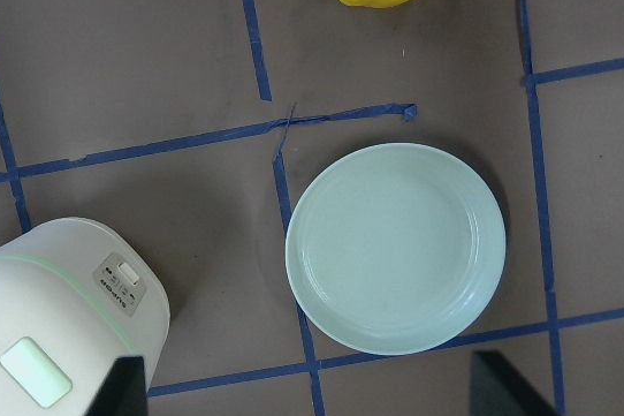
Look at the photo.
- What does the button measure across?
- Approximately 26 mm.
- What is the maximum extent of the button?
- About 44 mm, I think.
